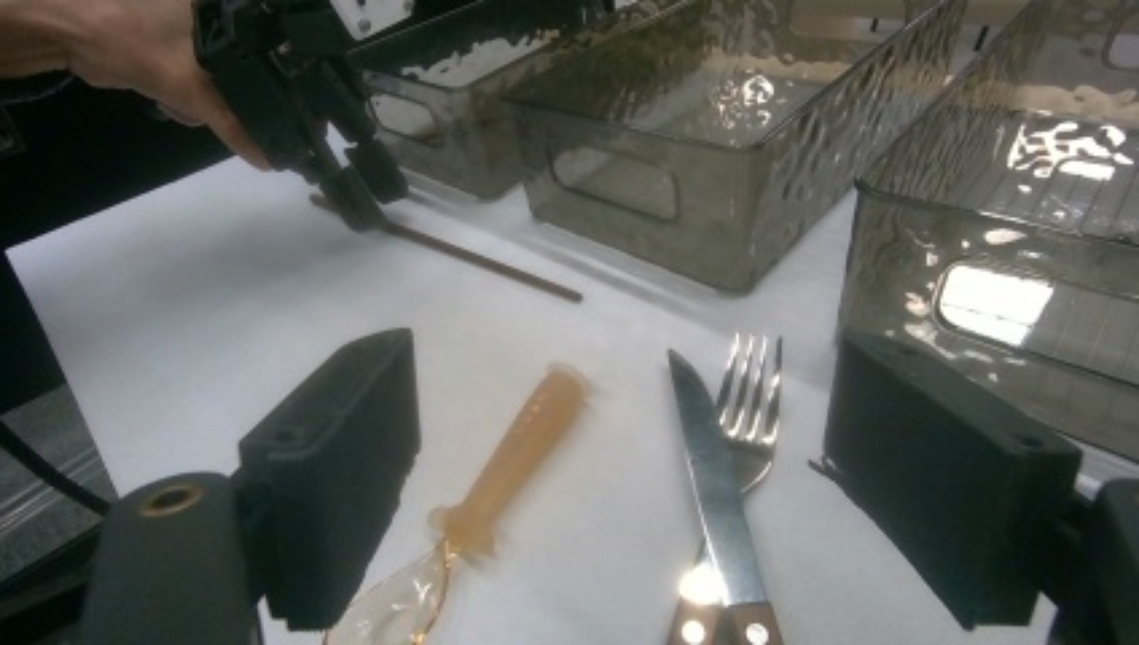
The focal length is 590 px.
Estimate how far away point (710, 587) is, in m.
0.175
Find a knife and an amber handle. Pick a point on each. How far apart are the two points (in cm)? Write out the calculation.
Knife: at (737, 619), depth ≈ 16.3 cm
Amber handle: at (546, 415), depth ≈ 23.1 cm
Difference across the image ≈ 7.3 cm
Depth difference = 23.1 − 16.3 = 6.8 cm
Distance = √(difference across the image² + depth difference²) = √(7.3² + 6.8²) = 10.0 cm
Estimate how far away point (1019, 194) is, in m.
0.304
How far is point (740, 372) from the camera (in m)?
0.246
